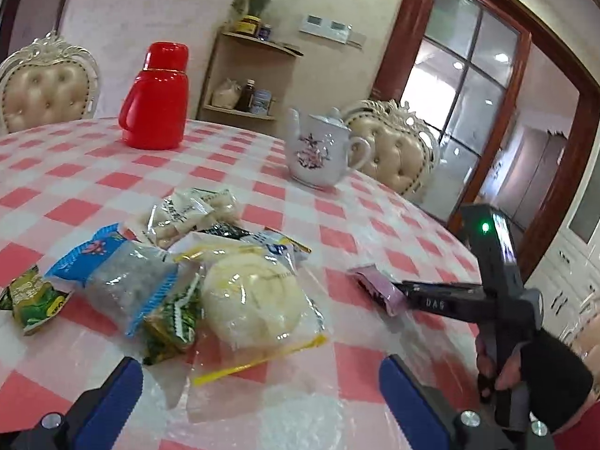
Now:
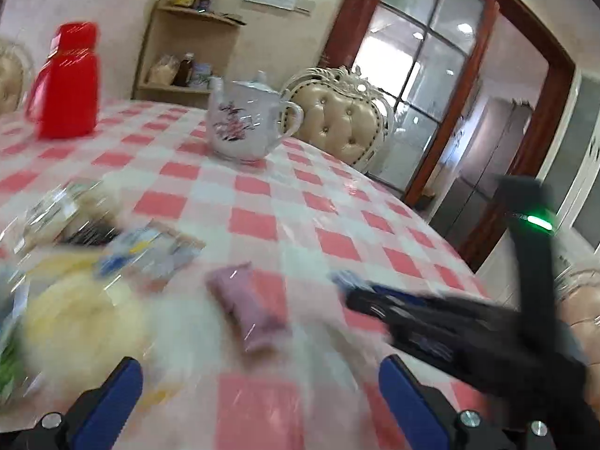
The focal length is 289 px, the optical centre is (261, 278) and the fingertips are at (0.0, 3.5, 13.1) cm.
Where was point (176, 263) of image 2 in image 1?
[296, 261]
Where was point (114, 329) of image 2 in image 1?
[287, 291]
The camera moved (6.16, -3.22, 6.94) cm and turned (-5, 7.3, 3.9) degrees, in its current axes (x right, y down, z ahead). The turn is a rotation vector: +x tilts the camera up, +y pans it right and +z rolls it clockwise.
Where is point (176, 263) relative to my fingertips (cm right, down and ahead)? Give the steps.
Same point in image 1: (296, 261)
Lens distortion: small
Corrected for the turn = (296, 261) rotated by (5, -7.3, -3.9) degrees = (257, 235)
Shift in x = 257 - 176 = 81 px
Pixels from centre = 257 - 261 = -4 px
Depth = (focal length * move right - pixels from centre * move ahead) / shift = (289 * 6.16 - (-4) * 6.94) / 81 = (1780.24 - (-27.76)) / 81 = 1808 / 81 = 22.3 cm
Right of the camera ≈ -6.7 cm
Down from the camera ≈ -1.1 cm
Offset = (right, down, depth) - fingertips = (-6.7, -1.1, 22.3) - (0.0, 3.5, 13.1) = (-6.7, -4.6, 9.2) cm
Between the fingers? no
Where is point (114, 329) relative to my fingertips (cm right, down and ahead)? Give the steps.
Same point in image 1: (287, 291)
Lens distortion: too large to triangulate
Depth by eye ≈ 12.1 cm
Right of the camera ≈ -6.9 cm
Down from the camera ≈ 2.4 cm
Offset = (right, down, depth) - fingertips = (-6.9, 2.4, 12.1) - (0.0, 3.5, 13.1) = (-6.9, -1.1, -1.0) cm
Between the fingers? no
